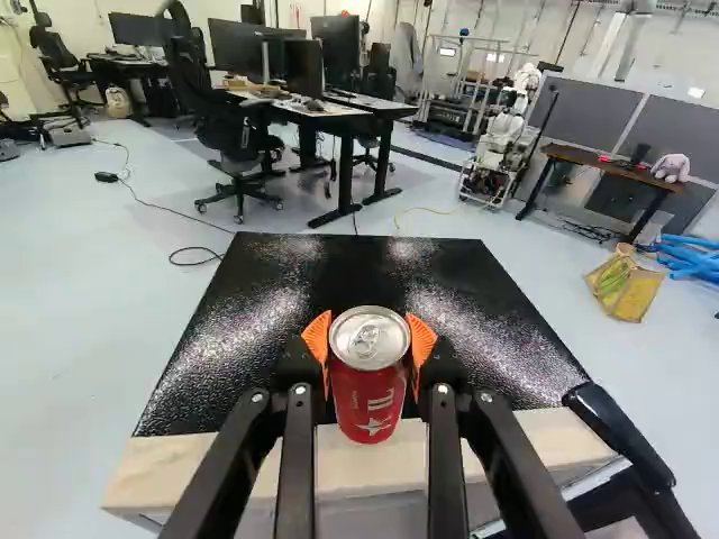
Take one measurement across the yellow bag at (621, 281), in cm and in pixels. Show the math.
Actual size ≈ 37.5 cm
Edge pixels: (602, 264), (649, 305)
Apparent size = sqrt((649 - 602)^2 + (305 - 264)^2) = 62 px
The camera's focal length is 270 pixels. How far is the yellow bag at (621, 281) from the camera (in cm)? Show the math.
Distance = focal length * actual size / apparent size = 270 * 37.5 / 62 = 163.3 cm
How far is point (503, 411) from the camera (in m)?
0.12
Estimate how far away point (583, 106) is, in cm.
247.3
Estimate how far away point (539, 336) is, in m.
0.36
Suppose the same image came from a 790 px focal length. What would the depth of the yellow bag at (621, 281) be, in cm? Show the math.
Distance = focal length * actual size / apparent size = 790 * 37.5 / 62 = 477.8 cm
